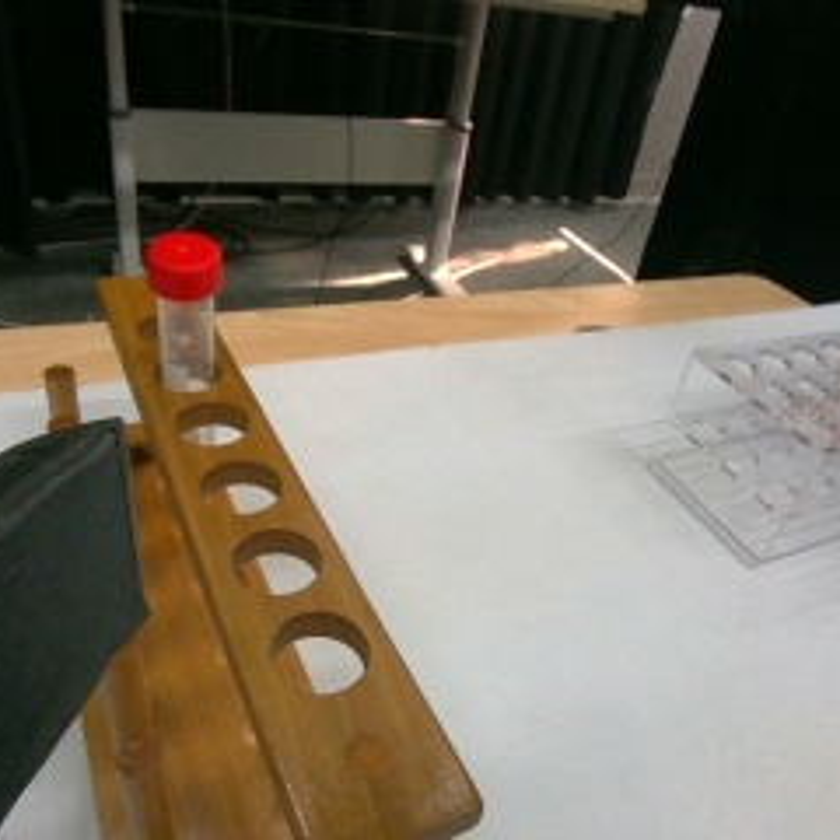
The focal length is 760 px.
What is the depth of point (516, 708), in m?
0.27
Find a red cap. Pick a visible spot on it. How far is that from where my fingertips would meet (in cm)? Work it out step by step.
Where the fingertips would meet: at (502, 472), depth ≈ 11.4 cm
Red cap: at (183, 260), depth ≈ 21.7 cm
Forward = object depth - fingertip depth = 21.7 - 11.4 = 10.3 cm
Right of the fingertips ≈ -8.2 cm
Down from the fingertips ≈ -5.4 cm
Straight-line distance = √(forward² + right² + down²) = √(10.3² + (-8.2)² + (-5.4)²) = 14.2 cm
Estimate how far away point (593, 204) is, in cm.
267.5
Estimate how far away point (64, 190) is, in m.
2.01
